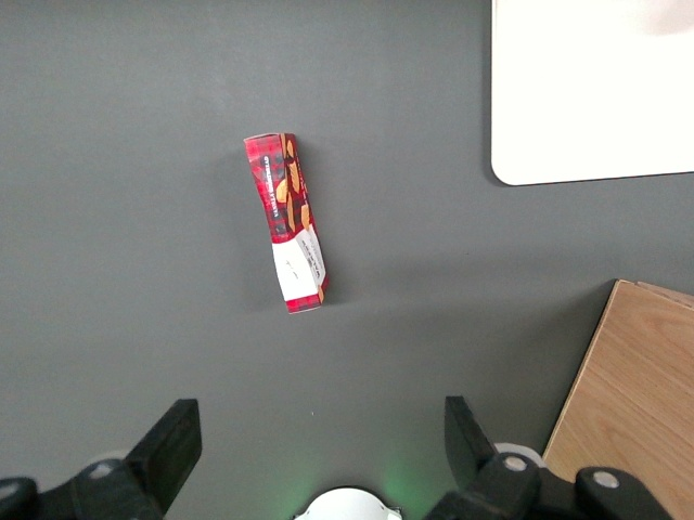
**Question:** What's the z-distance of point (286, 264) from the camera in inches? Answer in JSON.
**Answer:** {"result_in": 20.4}

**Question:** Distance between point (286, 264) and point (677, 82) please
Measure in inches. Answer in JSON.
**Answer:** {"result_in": 22.1}

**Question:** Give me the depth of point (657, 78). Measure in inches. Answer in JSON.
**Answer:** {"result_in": 21.6}

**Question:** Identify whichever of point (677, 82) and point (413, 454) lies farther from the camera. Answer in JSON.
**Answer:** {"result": "point (413, 454)"}

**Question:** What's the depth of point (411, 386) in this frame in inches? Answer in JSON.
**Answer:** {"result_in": 26.3}

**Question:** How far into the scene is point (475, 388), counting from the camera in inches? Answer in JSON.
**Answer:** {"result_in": 26.4}

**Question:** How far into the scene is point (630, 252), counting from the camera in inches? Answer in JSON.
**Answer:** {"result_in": 24.2}

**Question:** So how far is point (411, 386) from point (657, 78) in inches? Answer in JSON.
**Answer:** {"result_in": 21.5}

